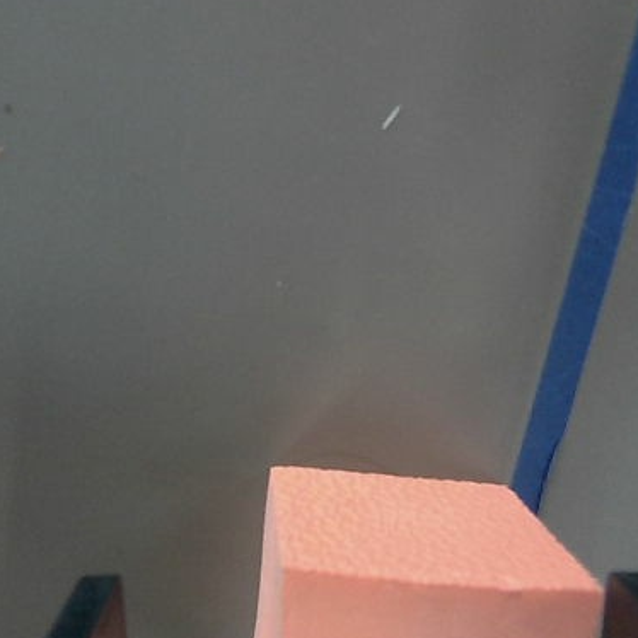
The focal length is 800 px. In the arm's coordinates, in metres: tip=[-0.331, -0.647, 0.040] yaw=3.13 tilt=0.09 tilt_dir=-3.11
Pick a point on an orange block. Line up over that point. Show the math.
Orange block: at (429, 618)
Spot straight below the gripper: (361, 595)
Gap right in the image ≈ 0.009 m
Gap up in the image ≈ 0.003 m
Image right, in the arm's axes = (cos(yaw), sin(yaw)) = (cos(3.13), sin(3.13)) = (-1.000, 0.012)
Image up, in the arm's axes = (-sin(yaw), cos(yaw)) = (-0.012, -1.000)
Move = gap right × image right + gap up × image up = 0.009 × (-1.000, 0.012) + 0.003 × (-0.012, -1.000) = (-0.009, -0.003) m
Goal = tip + move = (-0.331, -0.647) + (-0.009, -0.003) = (-0.340, -0.650) m
Length of the move = √((-0.009)² + (-0.003)²) = 0.009 m
Lined up already (within 0.02 m)? 0.009 < 0.02, so yes
